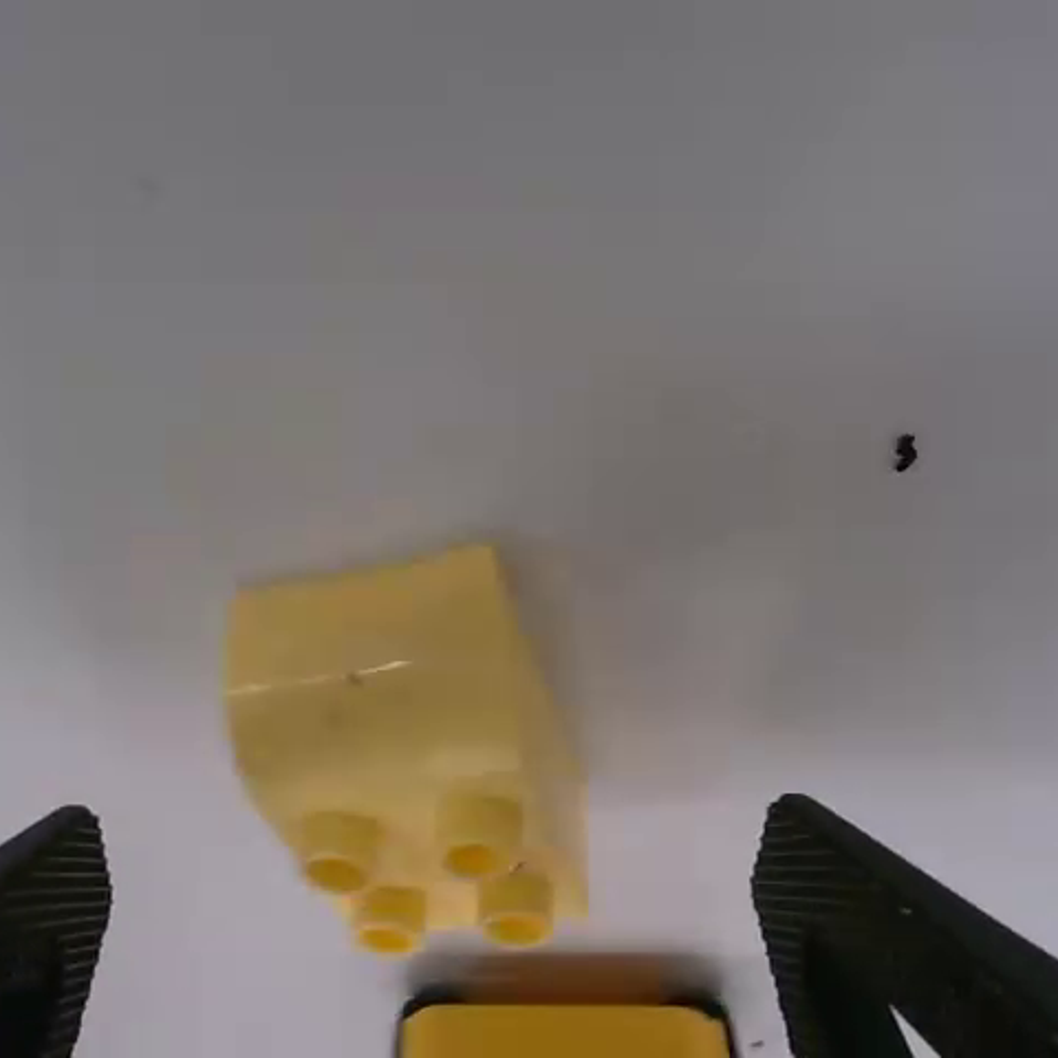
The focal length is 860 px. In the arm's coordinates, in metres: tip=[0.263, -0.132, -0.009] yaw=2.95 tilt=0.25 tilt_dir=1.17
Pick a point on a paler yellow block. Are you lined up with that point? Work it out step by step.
Paler yellow block: at (389, 728)
Going straight down, the gripper lands at: (435, 849)
Offset right in the picture ≈ -0.005 m
Offset up in the picture ≈ 0.015 m
Picture right, in the arm's axes = (cos(yaw), sin(yaw)) = (cos(2.95), sin(2.95)) = (-0.982, 0.190)
Picture up, in the arm's axes = (-sin(yaw), cos(yaw)) = (-0.190, -0.982)
Move = offset right × picture right + offset up × picture up = -0.005 × (-0.982, 0.190) + 0.015 × (-0.190, -0.982) = (0.002, -0.016) m
New position = tip + move = (0.263, -0.132) + (0.002, -0.016) = (0.265, -0.148) m
Length of the move = √(0.002² + (-0.016)²) = 0.016 m
Lined up (within 0.02 m)? 0.016 < 0.02, so yes
